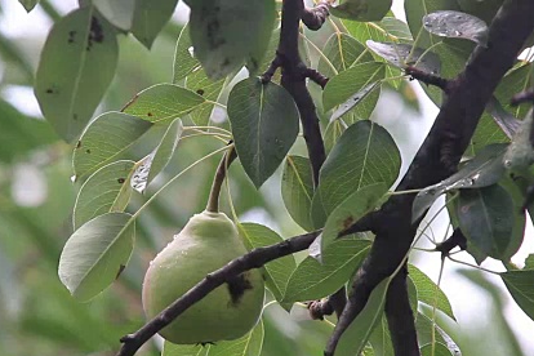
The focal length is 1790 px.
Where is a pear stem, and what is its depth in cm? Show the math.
Pixel: (219, 181)
Edge pixels: (209, 212), (232, 145)
Apparent size = √((232 − 209)² + (212 − 145)²) = 71 px
Physical size ≈ 4.3 cm
Depth = focal length × physical size / apparent size = 1790 × 4.3 / 71 = 108.4 cm
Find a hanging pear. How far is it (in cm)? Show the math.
Pixel: (192, 267)
Edge pixels: (203, 342), (227, 155)
Apparent size = √((227 − 203)² + (342 − 155)²) = 189 px
Physical size ≈ 10.7 cm
Depth = focal length × physical size / apparent size = 1790 × 10.7 / 189 = 101.3 cm
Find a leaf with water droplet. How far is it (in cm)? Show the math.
Pixel: (406, 56)
Edge pixels: (366, 45), (440, 66)
Apparent size = √((440 − 366)² + (66 − 45)²) = 77 px
Physical size ≈ 4.1 cm
Depth = focal length × physical size / apparent size = 1790 × 4.1 / 77 = 95.3 cm
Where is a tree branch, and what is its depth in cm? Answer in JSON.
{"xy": [170, 315], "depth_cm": 95.1}
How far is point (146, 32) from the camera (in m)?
0.80
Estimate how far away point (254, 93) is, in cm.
96.1
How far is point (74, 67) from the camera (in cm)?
82.1
